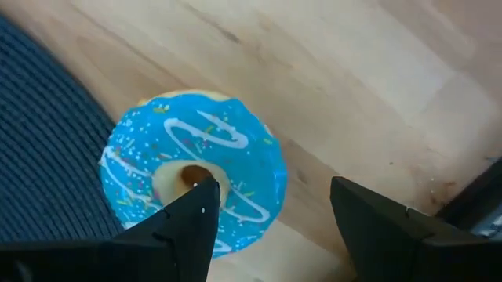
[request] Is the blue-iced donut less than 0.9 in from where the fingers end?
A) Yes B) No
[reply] B
